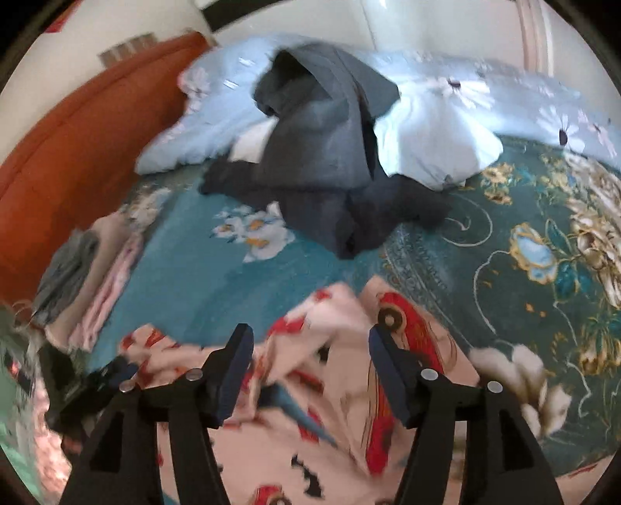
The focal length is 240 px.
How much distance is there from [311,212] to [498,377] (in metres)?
0.26

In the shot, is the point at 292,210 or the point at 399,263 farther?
the point at 292,210

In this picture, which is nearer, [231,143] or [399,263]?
[399,263]

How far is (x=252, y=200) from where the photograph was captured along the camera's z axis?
0.39m

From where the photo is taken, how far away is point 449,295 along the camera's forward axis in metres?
0.20

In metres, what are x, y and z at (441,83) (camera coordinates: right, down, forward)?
(0.319, -0.444, 0.380)

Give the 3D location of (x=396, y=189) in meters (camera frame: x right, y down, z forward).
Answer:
(0.096, -0.085, 0.239)

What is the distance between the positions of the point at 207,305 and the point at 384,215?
9.58 inches

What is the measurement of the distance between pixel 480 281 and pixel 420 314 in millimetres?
88

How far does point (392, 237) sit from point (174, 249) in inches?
14.26

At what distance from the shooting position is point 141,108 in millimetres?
706

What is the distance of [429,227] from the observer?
24.7cm

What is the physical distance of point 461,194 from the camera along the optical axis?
259 mm

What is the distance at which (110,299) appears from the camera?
0.36 metres

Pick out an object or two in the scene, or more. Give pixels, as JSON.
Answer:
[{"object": "orange headboard", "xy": [78, 148]}, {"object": "pale blue flowered quilt", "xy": [517, 102]}]

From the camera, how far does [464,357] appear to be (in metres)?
0.14

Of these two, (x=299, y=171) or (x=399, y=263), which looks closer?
(x=399, y=263)

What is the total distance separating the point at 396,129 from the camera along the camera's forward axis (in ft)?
0.83
